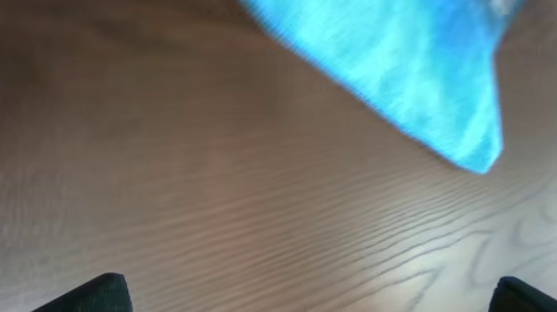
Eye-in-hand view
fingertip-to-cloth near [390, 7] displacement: Right 59mm, up 45mm, forward 217mm.
